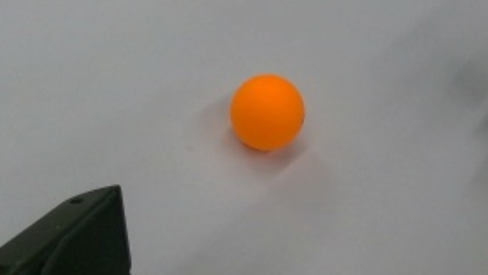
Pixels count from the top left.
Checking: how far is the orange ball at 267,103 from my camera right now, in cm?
18.6 centimetres
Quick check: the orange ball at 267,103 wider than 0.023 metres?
yes
